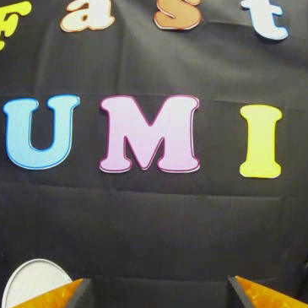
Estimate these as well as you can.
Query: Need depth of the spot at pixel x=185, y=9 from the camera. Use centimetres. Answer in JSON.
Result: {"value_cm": 103.9}
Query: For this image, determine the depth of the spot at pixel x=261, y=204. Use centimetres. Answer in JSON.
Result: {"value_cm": 96.4}
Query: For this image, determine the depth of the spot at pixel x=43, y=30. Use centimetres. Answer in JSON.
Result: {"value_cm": 106.0}
